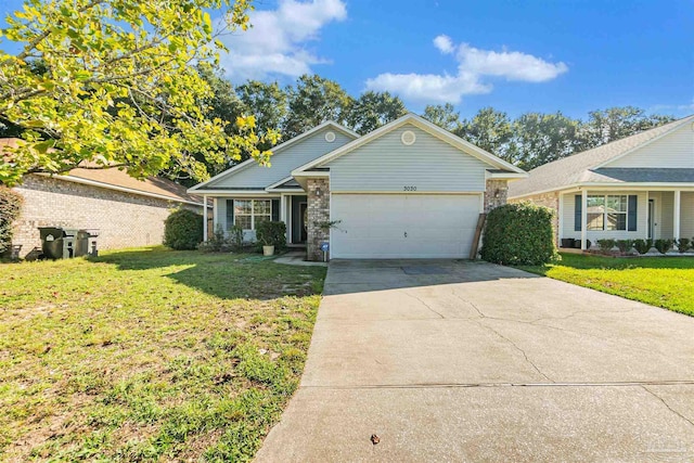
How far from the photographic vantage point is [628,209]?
13.9 meters

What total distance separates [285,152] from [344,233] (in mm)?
7633

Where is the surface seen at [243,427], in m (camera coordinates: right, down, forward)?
(-0.72, 1.36, 2.19)

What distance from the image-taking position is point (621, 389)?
8.96ft

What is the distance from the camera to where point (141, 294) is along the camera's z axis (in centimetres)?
604

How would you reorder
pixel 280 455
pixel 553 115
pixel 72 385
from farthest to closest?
1. pixel 553 115
2. pixel 72 385
3. pixel 280 455

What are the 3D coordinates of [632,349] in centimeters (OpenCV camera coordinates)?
(323, 134, 357)

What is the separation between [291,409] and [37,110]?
4225 millimetres

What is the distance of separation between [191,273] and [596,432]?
8.52m

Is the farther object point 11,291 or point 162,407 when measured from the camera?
point 11,291

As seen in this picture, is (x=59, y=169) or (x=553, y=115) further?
(x=553, y=115)

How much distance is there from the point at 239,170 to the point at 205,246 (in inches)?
166

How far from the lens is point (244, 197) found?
52.8 ft

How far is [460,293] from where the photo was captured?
20.5 feet

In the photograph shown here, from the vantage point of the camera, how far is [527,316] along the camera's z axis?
190 inches

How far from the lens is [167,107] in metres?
5.79

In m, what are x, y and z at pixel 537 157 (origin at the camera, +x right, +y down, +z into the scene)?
(23.76, -9.21, 39.41)

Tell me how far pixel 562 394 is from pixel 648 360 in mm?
1470

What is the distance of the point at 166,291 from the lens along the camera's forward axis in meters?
6.32

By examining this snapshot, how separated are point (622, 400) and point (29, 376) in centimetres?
517

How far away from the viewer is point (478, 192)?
11.0m

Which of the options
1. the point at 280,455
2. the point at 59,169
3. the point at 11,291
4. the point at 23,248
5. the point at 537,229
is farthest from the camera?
the point at 23,248

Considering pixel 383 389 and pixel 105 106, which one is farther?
pixel 105 106
